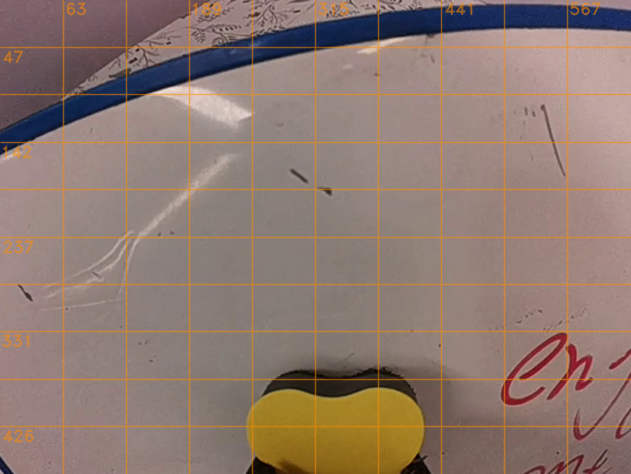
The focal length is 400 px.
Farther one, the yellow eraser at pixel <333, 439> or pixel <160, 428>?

pixel <160, 428>

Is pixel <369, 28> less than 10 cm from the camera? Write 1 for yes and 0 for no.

1

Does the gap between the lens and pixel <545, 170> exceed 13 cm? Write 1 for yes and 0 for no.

0

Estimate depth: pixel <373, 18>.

7.4 cm

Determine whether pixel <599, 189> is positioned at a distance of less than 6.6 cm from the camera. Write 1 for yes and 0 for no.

0

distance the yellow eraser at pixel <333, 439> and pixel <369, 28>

8.5 cm

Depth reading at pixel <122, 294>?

9.1 cm

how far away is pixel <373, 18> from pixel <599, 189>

6.9 cm

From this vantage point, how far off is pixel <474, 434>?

10.6 cm

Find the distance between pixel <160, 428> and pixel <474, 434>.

9.5 cm

